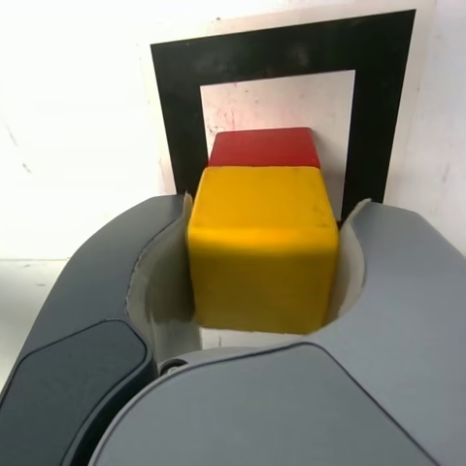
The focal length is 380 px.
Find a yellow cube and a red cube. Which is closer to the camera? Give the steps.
Yellow cube: pixel (263, 244), depth ≈ 9.9 cm
Red cube: pixel (261, 147), depth ≈ 14.8 cm
Comparison: 9.9 < 14.8
Answer: yellow cube
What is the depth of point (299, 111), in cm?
15.9
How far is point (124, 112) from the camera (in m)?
0.170
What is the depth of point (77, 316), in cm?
7.7
